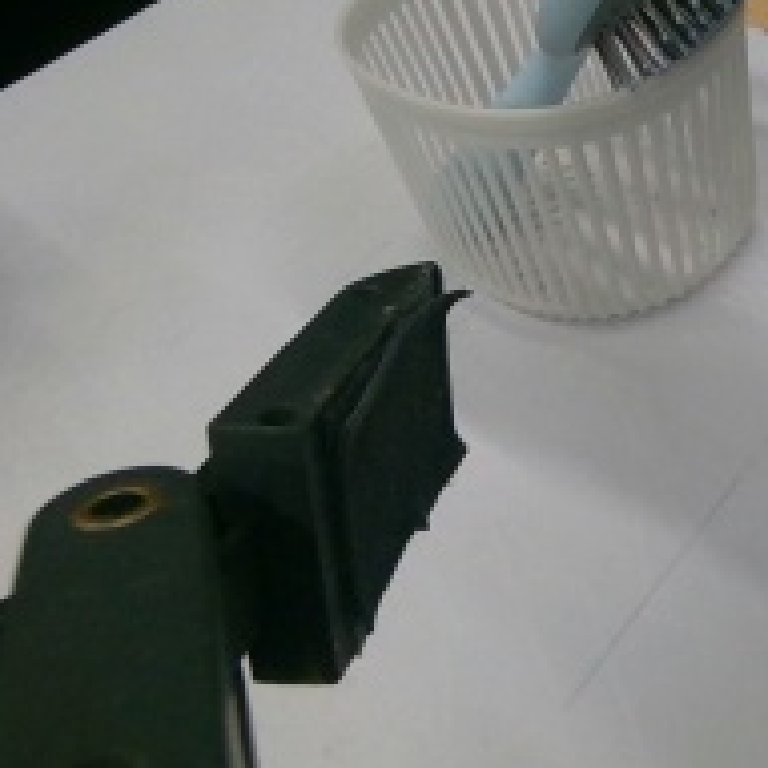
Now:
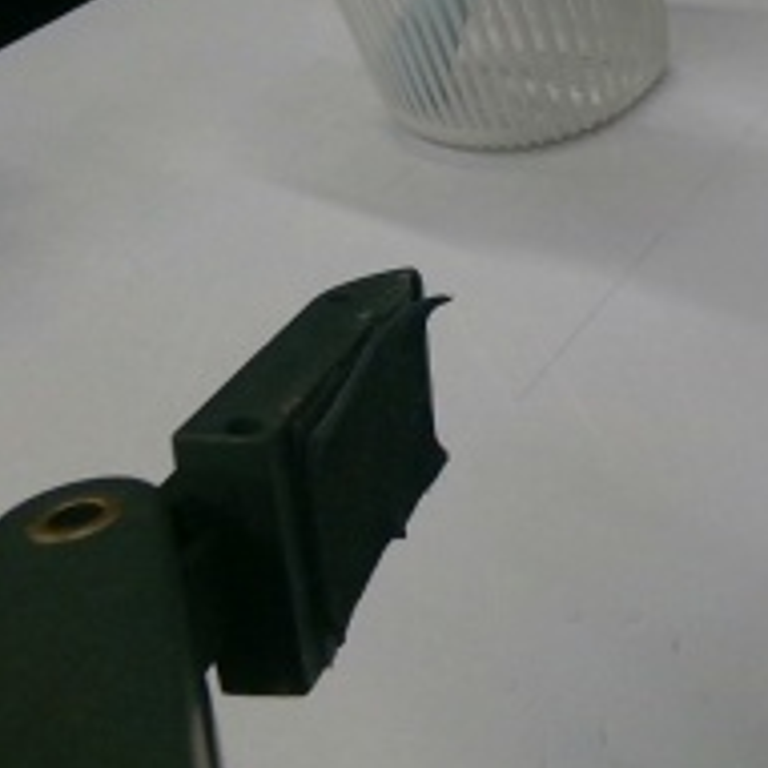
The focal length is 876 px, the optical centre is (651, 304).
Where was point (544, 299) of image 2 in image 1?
[601, 551]
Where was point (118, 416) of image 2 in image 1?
hidden
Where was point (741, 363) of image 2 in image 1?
out of view
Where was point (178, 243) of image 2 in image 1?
[210, 386]
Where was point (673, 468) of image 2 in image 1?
out of view
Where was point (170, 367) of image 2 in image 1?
hidden
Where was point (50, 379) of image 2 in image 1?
hidden
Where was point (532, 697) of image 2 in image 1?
out of view
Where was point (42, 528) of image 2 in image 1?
on the gripper
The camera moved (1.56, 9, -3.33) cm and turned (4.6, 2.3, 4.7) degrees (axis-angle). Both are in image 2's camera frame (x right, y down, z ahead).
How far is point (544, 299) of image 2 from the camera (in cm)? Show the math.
Same point in image 1: (601, 551)
Lens distortion: small
Corrected for the turn = (601, 551) rotated by (-4.6, -2.3, -4.7) degrees = (588, 634)
Parallax in y = 634 - 299 = 335 px
Pixels from centre = 634 - 304 = 330 px
Depth = (focal length · move down - pixels from centre · move ahead) / parallax = (876 · 9 - 330 · (-3.33)) / 335 = (7884 - (-1098.9)) / 335 = 8982.9 / 335 = 26.8 cm
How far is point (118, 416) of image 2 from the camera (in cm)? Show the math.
Same point in image 1: hidden, so can't triangulate
Estimated depth ≈ 26.7 cm
